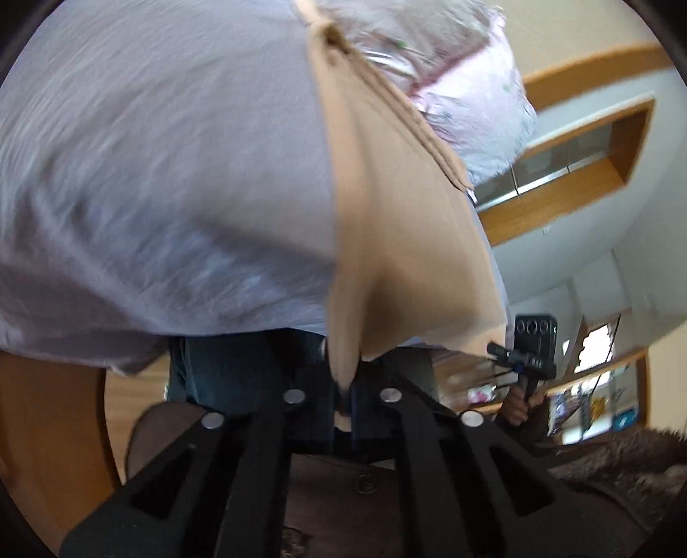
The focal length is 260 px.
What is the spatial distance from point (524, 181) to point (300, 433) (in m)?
2.481

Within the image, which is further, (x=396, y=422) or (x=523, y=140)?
(x=523, y=140)

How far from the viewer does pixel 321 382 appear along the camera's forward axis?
0.291 feet

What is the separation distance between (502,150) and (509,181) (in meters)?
1.656

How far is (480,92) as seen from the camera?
16.76 inches

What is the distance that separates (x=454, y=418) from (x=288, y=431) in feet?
0.164

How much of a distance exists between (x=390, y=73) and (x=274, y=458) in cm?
56.0

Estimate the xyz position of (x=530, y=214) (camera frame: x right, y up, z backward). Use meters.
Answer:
(1.674, 0.622, -1.851)

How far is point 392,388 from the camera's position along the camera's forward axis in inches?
3.23

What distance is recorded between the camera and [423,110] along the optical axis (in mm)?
485

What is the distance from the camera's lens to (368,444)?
0.066 m

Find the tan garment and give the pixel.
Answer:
(404, 241)

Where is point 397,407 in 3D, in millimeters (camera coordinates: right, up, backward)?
(17, -36, -71)

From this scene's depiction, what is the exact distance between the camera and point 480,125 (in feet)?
1.662

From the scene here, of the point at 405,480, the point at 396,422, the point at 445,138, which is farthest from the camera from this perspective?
the point at 445,138

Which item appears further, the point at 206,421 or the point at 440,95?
the point at 440,95

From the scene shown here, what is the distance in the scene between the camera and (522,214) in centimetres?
190.4

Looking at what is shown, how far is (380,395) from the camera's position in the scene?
7.8cm
